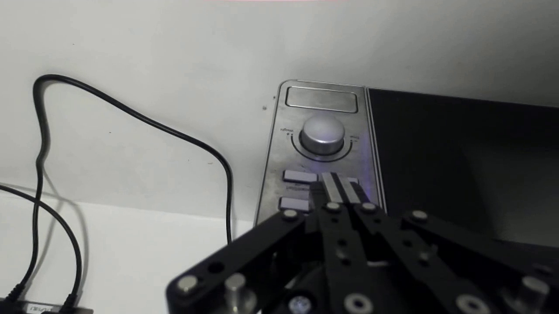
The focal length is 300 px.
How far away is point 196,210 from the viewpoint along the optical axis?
1.636ft

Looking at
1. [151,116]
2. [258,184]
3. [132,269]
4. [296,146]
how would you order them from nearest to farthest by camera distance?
[296,146] < [151,116] < [258,184] < [132,269]

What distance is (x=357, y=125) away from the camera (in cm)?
23.3

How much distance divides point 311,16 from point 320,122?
92 mm

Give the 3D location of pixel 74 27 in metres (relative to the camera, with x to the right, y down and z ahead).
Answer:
(-0.183, -0.118, 0.273)

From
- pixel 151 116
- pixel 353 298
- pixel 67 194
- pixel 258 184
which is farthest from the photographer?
pixel 67 194

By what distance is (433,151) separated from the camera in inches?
8.69

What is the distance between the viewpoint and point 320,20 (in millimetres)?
244

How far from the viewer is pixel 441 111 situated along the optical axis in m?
0.251

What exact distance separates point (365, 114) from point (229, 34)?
13.6 cm

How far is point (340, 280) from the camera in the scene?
7.7 centimetres

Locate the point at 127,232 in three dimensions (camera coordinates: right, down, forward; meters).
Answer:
(-0.244, 0.126, 0.495)

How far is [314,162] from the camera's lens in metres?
0.207

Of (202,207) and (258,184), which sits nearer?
(258,184)

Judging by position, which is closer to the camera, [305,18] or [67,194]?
[305,18]

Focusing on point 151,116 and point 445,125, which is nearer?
point 445,125

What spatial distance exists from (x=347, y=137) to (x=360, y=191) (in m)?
0.083

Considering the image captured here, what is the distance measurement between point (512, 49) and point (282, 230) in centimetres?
25.9

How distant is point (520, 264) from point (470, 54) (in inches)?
8.62

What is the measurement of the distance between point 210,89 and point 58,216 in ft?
1.162

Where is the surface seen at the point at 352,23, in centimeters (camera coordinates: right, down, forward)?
(6.3, -10.8, 24.3)

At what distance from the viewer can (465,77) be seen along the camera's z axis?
268 mm

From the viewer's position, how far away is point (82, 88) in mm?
324
